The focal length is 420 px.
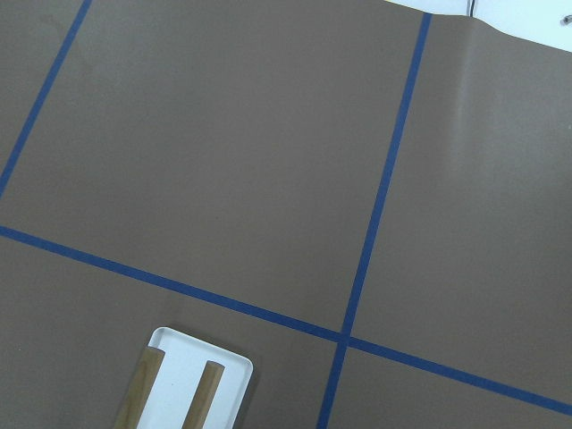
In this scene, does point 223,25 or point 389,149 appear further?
point 223,25

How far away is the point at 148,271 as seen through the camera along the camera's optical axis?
1.437 ft

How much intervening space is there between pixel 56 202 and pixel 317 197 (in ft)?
0.934

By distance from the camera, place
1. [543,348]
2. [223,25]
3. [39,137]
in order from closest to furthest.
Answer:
[543,348], [39,137], [223,25]

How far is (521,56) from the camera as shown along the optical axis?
49.3 centimetres

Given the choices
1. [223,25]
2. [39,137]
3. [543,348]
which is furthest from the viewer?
[223,25]

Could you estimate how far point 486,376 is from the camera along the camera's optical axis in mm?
418

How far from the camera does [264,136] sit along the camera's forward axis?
0.470m

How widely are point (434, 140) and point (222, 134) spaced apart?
0.786ft

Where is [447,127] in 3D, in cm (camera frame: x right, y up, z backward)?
(18.3, 10.2, -47.4)

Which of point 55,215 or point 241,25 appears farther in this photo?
point 241,25

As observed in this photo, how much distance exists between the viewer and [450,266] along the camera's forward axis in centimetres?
44.1

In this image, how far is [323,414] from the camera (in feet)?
1.345

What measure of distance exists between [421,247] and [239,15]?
0.346 meters

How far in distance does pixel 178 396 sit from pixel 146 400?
0.428 ft

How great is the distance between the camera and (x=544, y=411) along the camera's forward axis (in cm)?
41.1

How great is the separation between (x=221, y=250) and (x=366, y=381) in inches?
7.85

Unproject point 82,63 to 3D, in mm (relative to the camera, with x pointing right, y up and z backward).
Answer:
(-239, 181, -487)

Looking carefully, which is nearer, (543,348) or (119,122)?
(543,348)

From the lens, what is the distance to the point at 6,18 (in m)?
0.499

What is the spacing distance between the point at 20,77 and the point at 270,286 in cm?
38.0

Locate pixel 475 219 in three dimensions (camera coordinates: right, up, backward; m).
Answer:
(0.205, -0.003, -0.452)

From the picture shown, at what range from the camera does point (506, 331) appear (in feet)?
1.404
